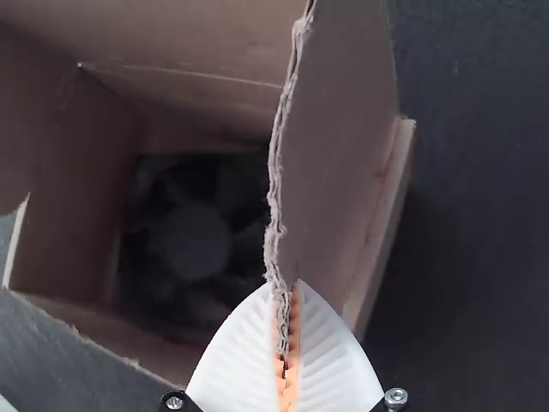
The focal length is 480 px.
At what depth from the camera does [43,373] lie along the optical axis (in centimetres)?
34.7

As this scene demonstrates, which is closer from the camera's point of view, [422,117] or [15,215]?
[422,117]

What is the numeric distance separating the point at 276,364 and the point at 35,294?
0.613ft

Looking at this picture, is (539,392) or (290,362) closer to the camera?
(290,362)

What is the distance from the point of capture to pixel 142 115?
282 mm

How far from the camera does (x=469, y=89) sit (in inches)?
9.29

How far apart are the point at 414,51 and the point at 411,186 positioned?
0.256 feet

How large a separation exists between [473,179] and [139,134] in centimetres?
20.3

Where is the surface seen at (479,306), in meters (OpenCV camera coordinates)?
(0.111, 0.051, 0.239)

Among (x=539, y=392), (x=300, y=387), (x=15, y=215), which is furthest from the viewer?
(x=15, y=215)

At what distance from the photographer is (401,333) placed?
0.25 meters

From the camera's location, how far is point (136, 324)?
0.926ft

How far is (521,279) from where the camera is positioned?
0.23 m

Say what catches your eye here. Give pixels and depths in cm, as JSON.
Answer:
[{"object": "dark cooling fan", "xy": [193, 245], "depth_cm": 27.3}]

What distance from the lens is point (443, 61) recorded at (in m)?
0.24

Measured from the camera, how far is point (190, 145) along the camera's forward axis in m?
0.28

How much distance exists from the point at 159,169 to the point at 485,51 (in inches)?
8.23

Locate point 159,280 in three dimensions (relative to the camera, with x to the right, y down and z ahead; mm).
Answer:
(-75, 39, 281)
